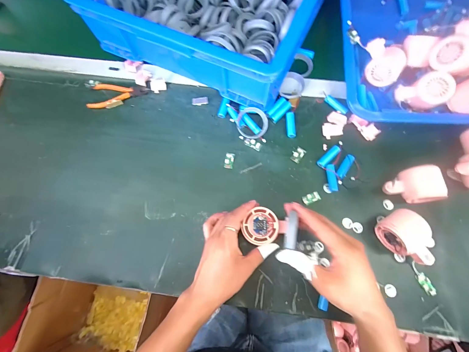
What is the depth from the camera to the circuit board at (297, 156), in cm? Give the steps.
Edges: (301, 148), (293, 161)
True size across the view ≈ 3.0 cm
Size in the image = √((301 - 293)² + (161 - 148)²) = 15 px
Focal length ≈ 230 px
Distance from the camera = focal length · true size / size in the image = 230 · 3.0 / 15 = 46.0 cm
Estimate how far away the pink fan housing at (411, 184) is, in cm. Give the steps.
Edges: (382, 190), (444, 179)
True size across the view ≈ 10.6 cm
Size in the image = √((444 - 382)² + (190 - 179)²) = 63 px
Distance from the camera = focal length · true size / size in the image = 230 · 10.6 / 63 = 38.7 cm
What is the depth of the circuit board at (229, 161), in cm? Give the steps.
Edges: (230, 153), (227, 168)
True size across the view ≈ 3.0 cm
Size in the image = √((230 - 227)² + (168 - 153)²) = 15 px
Distance from the camera = focal length · true size / size in the image = 230 · 3.0 / 15 = 46.0 cm
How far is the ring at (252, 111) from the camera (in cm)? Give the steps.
Edges: (235, 123), (268, 123)
True size across the view ≈ 6.3 cm
Size in the image = 268 - 235 = 33 px
Distance from the camera = focal length · true size / size in the image = 230 · 6.3 / 33 = 43.9 cm
